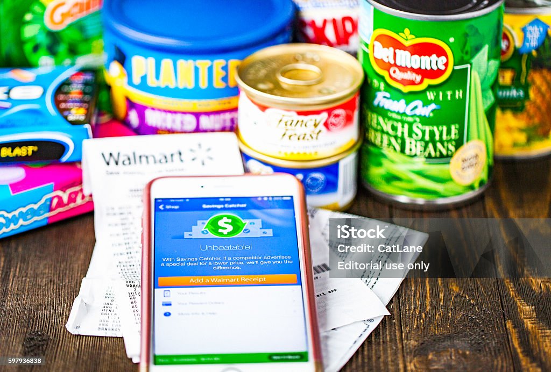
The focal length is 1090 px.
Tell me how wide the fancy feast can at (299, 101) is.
approximately 6.0cm
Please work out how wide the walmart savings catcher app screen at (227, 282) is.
approximately 6.7cm
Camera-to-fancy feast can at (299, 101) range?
approximately 53.0cm
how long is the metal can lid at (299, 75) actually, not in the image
approximately 6.5cm
